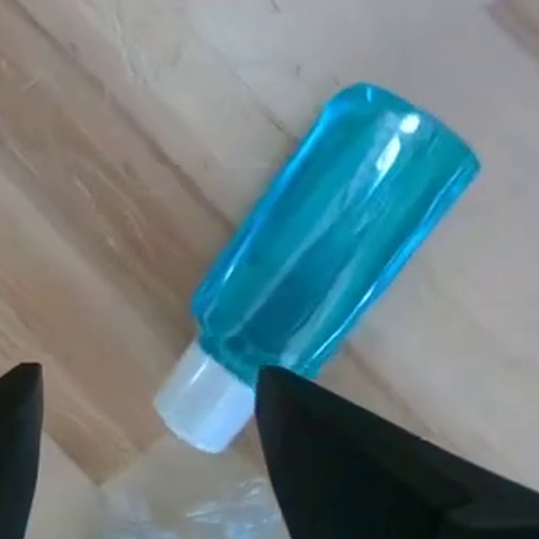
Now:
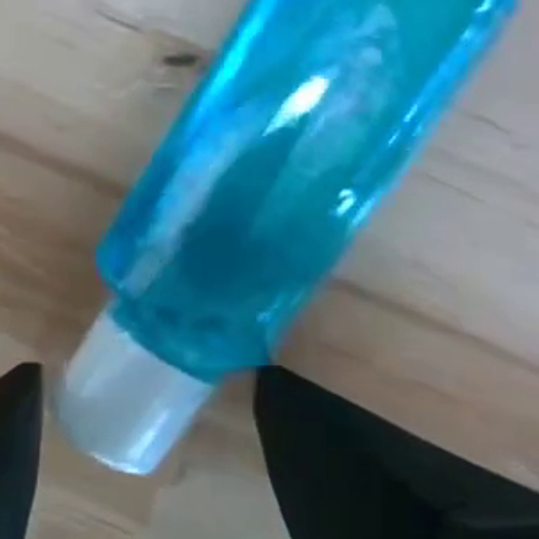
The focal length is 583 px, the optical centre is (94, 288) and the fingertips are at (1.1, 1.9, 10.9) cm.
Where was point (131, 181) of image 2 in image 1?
[235, 220]
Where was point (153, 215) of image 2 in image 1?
[230, 265]
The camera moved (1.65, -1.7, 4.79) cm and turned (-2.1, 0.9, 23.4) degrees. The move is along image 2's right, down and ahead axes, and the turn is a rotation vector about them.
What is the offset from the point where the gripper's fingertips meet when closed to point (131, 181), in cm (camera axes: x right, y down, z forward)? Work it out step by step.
Match in image 1: (235, 220)
Lens distortion: small
Corrected for the turn = (235, 220) rotated by (2.1, -0.9, -23.4) degrees = (184, 150)
Disparity in x = 184 - 131 = 53 px
Pixels from centre = 184 - 94 = 90 px
Depth = (focal length · move right - pixels from centre · move ahead) / disparity = (583 · 1.65 - 90 · 4.79) / 53 = (961.95 - 431.1) / 53 = 530.85 / 53 = 10.0 cm
Right of the camera = (x - centre x) · depth / focal length = (131 - 94) · 10.0 / 583 = 0.6 cm
Down from the camera = (y - centre y) · depth / focal length = (181 - 288) · 10.0 / 583 = -1.8 cm
Offset = (right, down, depth) - fingertips = (0.6, -1.8, 10.0) - (1.1, 1.9, 10.9) = (-0.5, -3.7, -0.9) cm
Between the fingers? no
